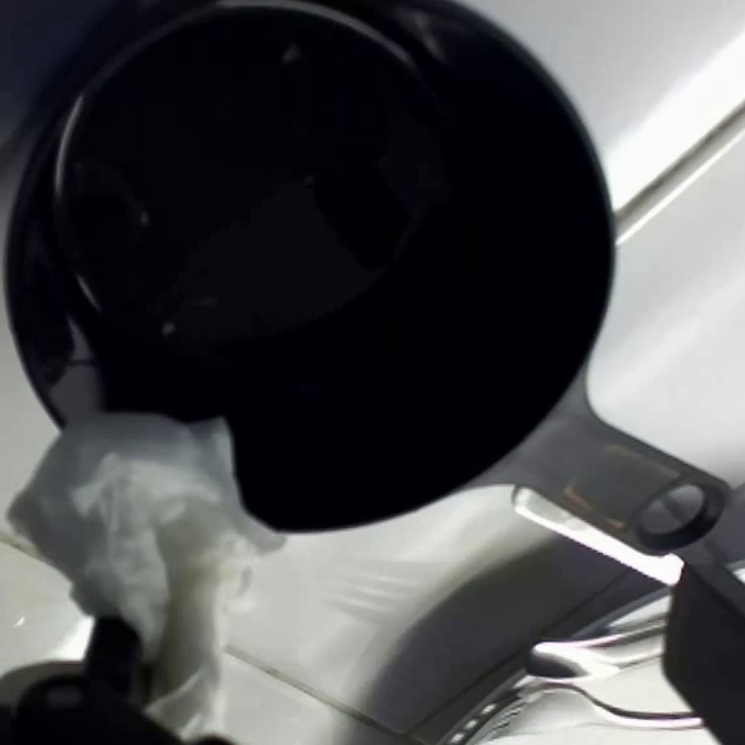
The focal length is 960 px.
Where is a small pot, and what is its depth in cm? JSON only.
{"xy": [309, 259], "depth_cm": 18.9}
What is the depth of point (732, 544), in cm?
29.2
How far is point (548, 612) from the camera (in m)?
0.295
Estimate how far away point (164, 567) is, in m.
0.144
